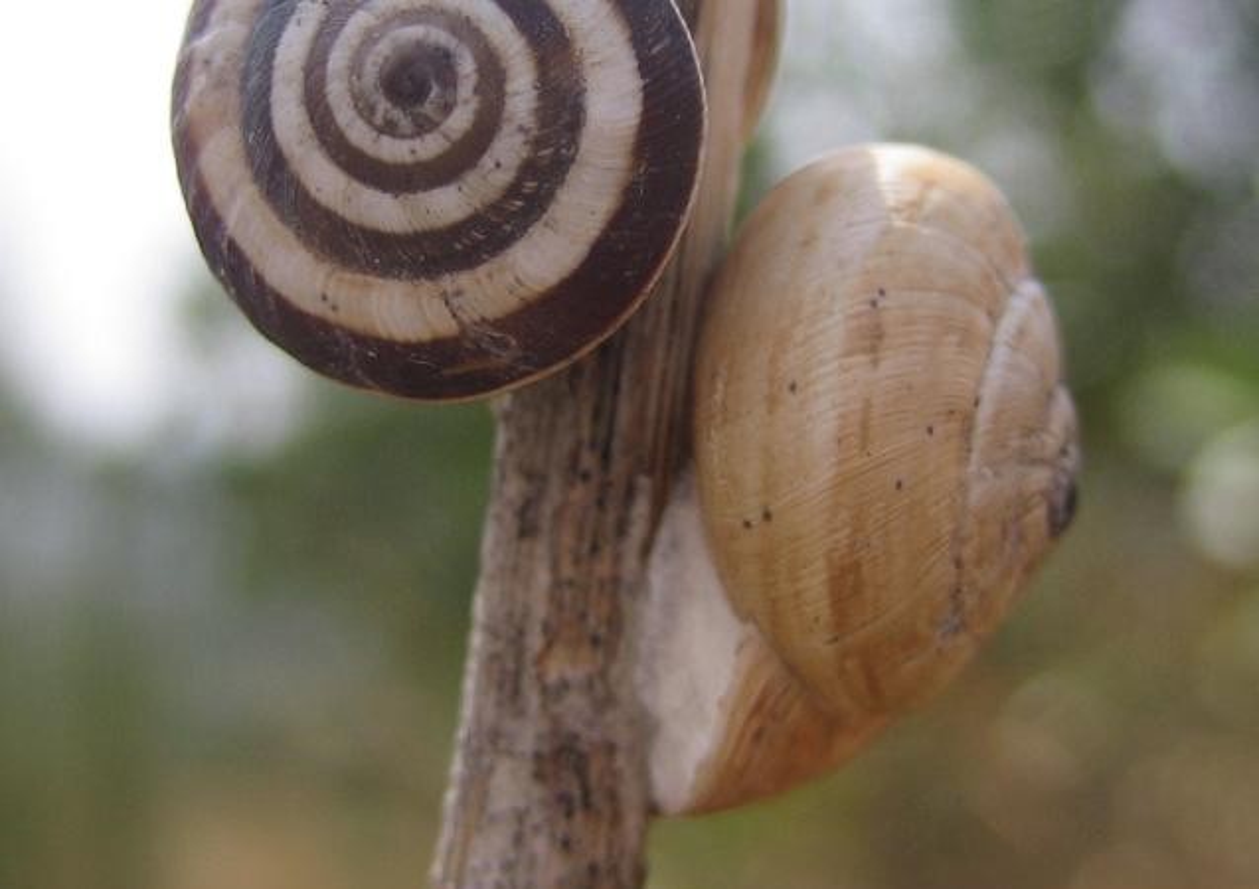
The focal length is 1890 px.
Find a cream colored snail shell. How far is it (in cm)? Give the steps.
Position in the image: (854, 473)
Edges: (730, 805), (955, 164)
Size in pixels = √((955 − 730)² + (805 − 164)²) = 679 px
Real size ≈ 1.7 cm
Distance = focal length × real size / size in pixels = 1890 × 1.7 / 679 = 4.7 cm
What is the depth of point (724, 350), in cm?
4.7
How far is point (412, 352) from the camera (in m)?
0.044
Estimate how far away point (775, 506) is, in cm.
4.6
